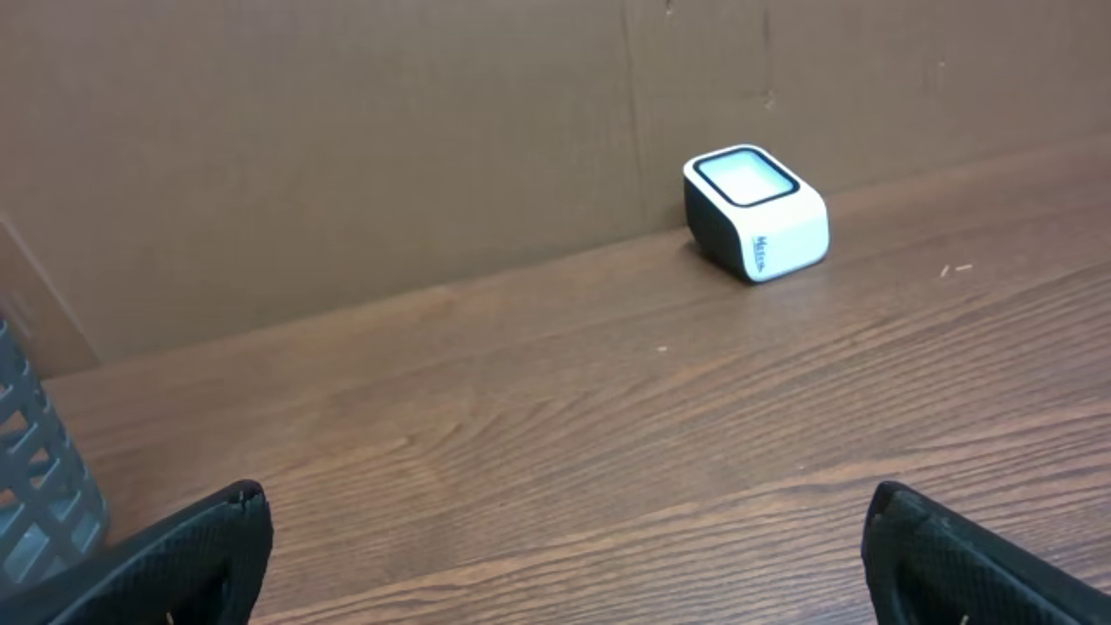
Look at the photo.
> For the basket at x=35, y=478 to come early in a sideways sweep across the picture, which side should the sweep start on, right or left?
left
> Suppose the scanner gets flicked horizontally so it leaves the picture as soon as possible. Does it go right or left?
right
